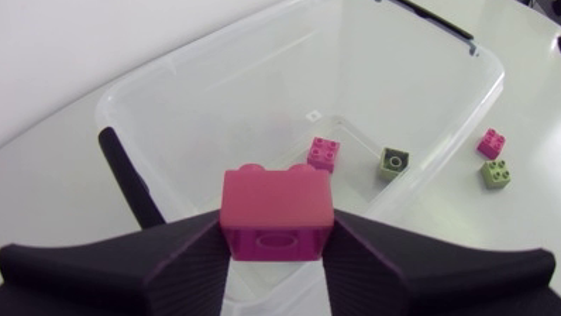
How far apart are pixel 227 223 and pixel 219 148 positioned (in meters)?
0.227

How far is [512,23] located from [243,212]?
2.698 feet

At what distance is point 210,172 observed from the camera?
1.058 ft

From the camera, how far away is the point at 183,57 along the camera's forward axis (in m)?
0.229

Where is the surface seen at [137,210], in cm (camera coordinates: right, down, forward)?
(-7.3, 2.8, 15.0)

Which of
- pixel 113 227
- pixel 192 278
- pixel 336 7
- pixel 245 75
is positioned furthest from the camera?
pixel 113 227

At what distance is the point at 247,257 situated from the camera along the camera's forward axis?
102mm

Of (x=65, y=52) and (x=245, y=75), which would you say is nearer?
(x=245, y=75)

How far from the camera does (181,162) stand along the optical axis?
0.939ft

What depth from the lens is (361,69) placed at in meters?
0.352

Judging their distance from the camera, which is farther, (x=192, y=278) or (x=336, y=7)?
(x=336, y=7)

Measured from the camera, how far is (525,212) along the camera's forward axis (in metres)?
0.321

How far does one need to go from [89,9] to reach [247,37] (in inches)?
12.28

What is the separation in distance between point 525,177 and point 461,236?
0.151 metres

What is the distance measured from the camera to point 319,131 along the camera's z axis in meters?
0.405

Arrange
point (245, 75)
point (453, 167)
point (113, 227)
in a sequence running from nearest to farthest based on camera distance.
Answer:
point (245, 75) → point (113, 227) → point (453, 167)

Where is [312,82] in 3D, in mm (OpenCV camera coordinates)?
(36, -84, 348)

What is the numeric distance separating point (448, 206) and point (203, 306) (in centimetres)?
34.2

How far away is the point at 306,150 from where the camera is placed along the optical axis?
0.390 m

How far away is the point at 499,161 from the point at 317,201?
1.206 feet

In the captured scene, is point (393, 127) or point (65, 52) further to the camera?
point (65, 52)

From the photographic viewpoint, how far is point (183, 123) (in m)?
0.263

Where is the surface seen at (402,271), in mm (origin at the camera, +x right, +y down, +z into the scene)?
(20, 19, 47)
